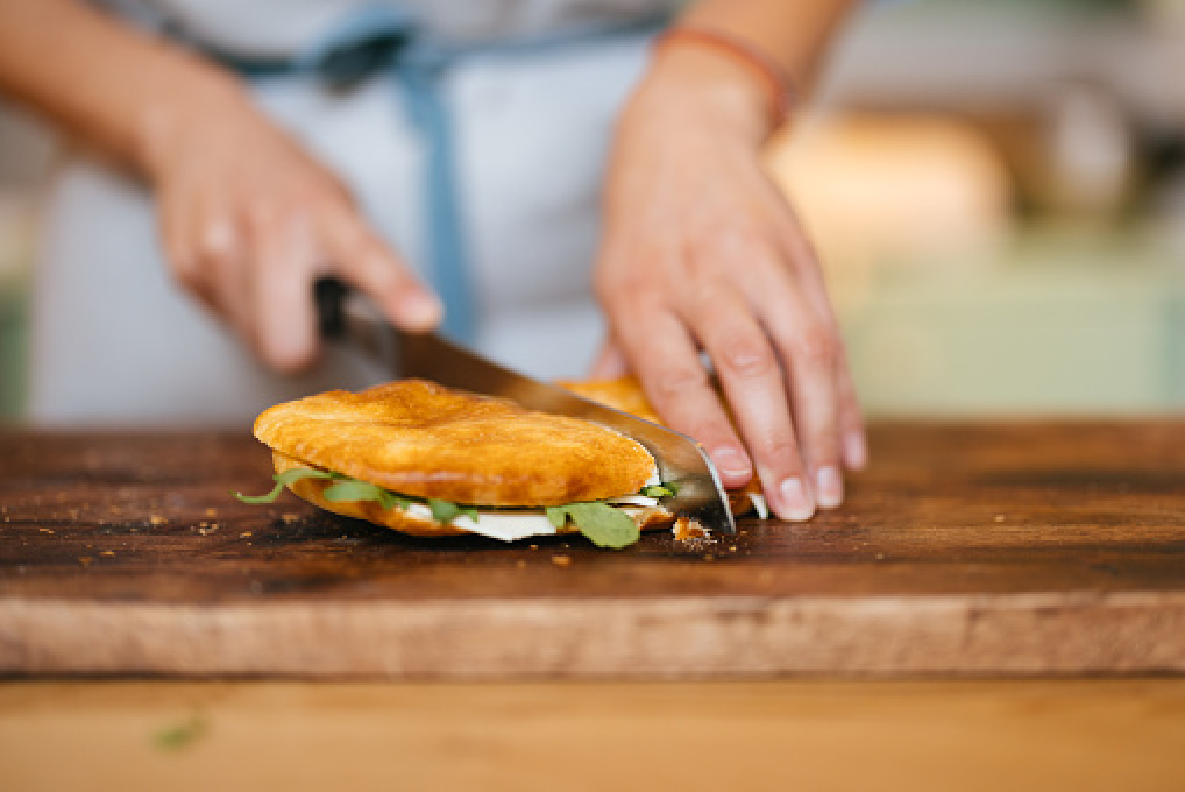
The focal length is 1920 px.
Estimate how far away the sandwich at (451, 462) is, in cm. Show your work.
Edge pixels: (253, 429), (666, 512)
Actual size ≈ 12.0 cm
Apparent size = √((666 - 253)² + (512 - 429)²) = 421 px
Depth = focal length · actual size / apparent size = 1920 · 12.0 / 421 = 54.7 cm
